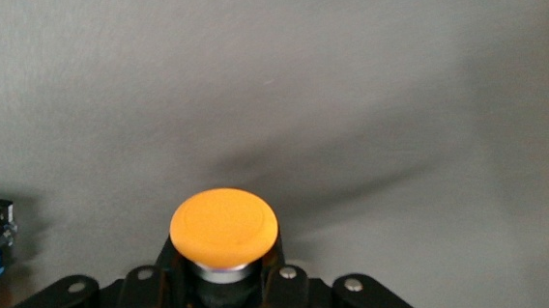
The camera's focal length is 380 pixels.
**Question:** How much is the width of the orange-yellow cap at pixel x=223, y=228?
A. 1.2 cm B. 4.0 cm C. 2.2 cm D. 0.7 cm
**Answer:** B. 4.0 cm

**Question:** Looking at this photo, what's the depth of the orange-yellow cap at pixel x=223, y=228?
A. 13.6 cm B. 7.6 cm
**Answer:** A. 13.6 cm

